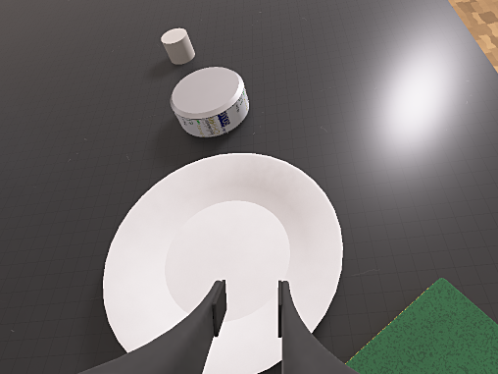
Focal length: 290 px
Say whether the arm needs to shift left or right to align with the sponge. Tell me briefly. Should be right.
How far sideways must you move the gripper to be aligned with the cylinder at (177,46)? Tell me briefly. From here, 128 millimetres left.
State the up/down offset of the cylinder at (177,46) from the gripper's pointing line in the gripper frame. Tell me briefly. Should be 190 millimetres up.
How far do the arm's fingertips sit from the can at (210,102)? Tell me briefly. About 248 millimetres from the can at (210,102).
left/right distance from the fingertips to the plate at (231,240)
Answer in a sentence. It comes to 31 millimetres left.
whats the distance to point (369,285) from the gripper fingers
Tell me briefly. Around 132 millimetres, I'd say.
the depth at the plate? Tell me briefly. Depth: 256 millimetres.
